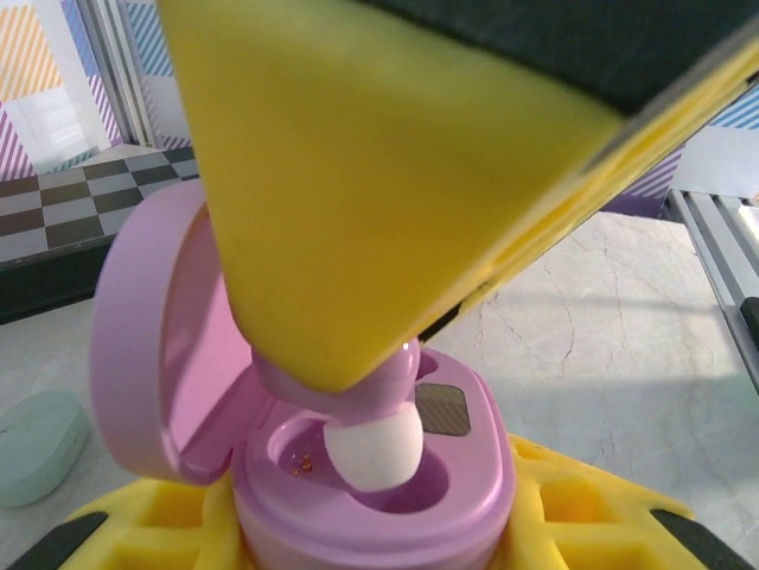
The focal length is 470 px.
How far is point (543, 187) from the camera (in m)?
0.03
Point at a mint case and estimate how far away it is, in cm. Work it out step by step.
Pixel: (36, 445)
Edge pixels: (45, 391), (45, 495)
Apparent size = 495 - 391 = 104 px
Physical size ≈ 5.6 cm
Distance from the camera = focal length · physical size / apparent size = 470 · 5.6 / 104 = 25.3 cm
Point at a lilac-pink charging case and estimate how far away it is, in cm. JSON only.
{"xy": [474, 476], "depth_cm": 6.0}
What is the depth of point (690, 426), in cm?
27.6
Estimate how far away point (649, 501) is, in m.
0.06
